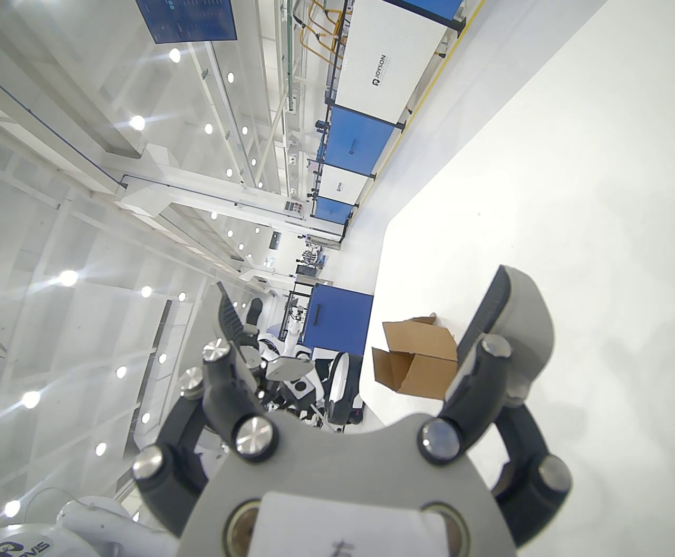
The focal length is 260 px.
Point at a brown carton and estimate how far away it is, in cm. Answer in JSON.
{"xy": [417, 354], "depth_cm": 35.7}
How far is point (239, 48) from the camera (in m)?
4.34
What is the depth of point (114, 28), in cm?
277.0
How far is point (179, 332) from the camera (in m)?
5.82
